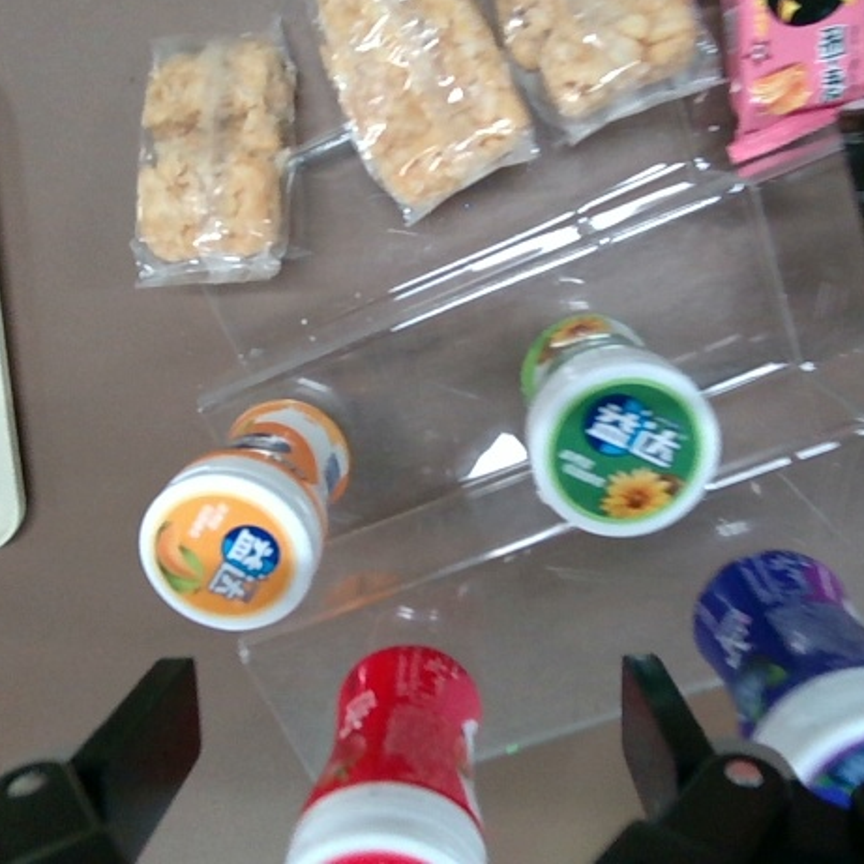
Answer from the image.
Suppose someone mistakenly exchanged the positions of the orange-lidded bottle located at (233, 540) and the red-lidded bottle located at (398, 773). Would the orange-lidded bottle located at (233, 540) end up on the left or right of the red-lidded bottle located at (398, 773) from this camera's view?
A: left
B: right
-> B
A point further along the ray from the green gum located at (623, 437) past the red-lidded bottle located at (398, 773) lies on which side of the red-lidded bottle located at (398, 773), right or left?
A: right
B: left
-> B
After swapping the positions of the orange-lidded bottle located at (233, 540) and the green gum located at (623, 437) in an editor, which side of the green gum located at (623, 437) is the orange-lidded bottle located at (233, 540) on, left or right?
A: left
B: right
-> B
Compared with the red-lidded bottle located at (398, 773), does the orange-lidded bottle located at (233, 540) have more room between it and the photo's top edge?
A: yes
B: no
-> B
